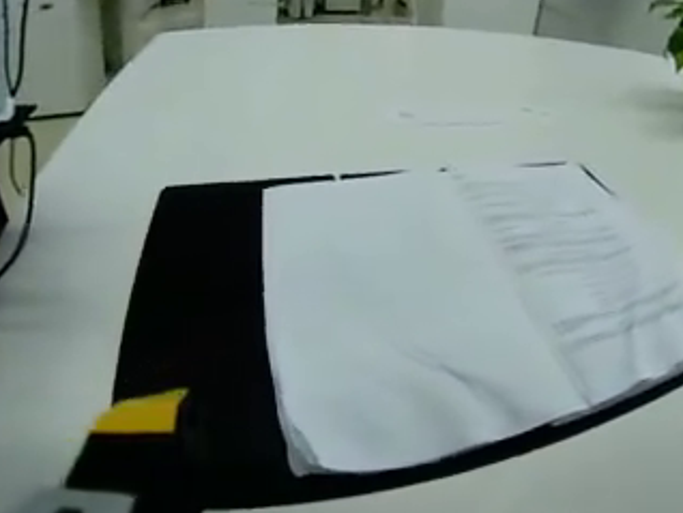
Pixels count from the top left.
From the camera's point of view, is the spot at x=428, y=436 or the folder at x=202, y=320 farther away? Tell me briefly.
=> Probably the folder at x=202, y=320.
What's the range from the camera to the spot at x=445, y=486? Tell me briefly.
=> Roughly 8.9 in.
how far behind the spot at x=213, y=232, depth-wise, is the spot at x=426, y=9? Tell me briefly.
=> Approximately 90.8 in.
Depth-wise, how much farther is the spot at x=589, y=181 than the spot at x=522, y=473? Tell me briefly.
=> I'd say 9.1 in.
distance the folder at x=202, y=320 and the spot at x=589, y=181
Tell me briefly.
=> Looks like 16.9 in.
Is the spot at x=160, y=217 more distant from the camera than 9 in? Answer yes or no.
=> yes
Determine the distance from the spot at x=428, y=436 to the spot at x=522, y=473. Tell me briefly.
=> Estimated: 2.3 in.
